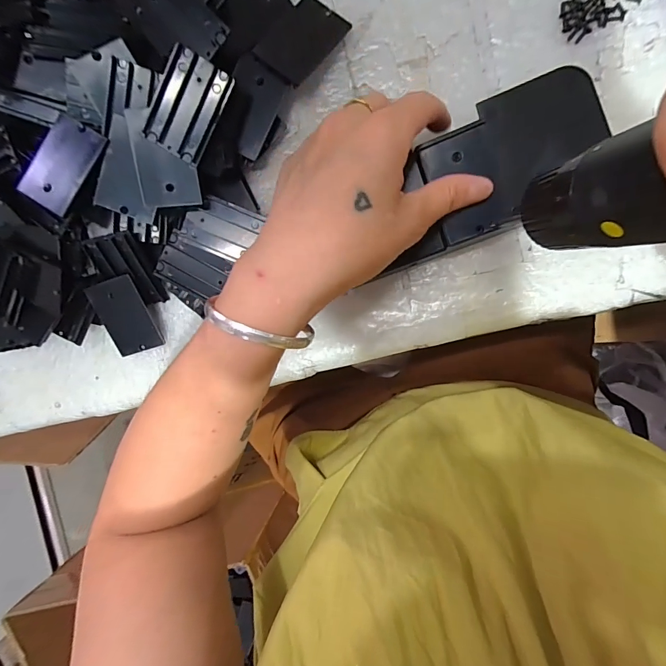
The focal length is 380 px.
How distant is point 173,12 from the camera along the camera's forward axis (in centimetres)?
21.4

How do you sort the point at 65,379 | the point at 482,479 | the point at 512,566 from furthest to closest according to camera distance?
the point at 65,379 → the point at 482,479 → the point at 512,566

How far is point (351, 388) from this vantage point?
0.50 metres

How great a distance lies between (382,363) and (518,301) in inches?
12.37

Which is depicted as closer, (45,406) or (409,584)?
(409,584)

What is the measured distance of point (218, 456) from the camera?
214mm

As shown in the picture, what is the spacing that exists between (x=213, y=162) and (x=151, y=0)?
0.296ft

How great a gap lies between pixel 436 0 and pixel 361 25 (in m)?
0.05

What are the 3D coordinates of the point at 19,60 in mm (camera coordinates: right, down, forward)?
(-185, -161, 222)

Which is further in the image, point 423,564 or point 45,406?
point 45,406

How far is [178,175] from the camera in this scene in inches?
9.12

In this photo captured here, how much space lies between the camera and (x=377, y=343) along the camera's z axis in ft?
0.85

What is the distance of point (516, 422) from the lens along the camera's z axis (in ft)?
0.75

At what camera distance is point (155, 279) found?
0.869ft

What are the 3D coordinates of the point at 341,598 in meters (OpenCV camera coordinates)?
(0.004, 0.119, 0.169)

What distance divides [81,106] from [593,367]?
0.51 meters

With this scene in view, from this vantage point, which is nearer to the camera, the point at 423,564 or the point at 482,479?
the point at 423,564

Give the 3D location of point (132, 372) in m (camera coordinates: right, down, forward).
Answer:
(-0.154, 0.030, 0.288)

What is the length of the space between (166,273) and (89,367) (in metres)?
0.10

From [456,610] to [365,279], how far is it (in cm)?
14.4

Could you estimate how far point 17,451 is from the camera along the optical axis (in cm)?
68.1

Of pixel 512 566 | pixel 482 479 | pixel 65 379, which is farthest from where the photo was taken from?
pixel 65 379

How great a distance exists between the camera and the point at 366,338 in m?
0.26
